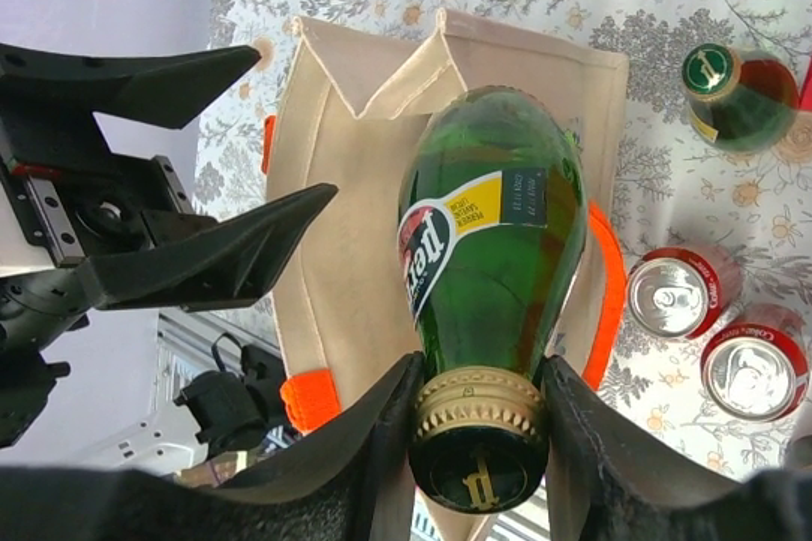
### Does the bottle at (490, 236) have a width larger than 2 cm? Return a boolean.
true

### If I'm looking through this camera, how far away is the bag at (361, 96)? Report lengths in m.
0.341

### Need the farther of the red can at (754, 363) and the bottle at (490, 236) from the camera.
red can

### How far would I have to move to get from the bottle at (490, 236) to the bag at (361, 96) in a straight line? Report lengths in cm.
22.4

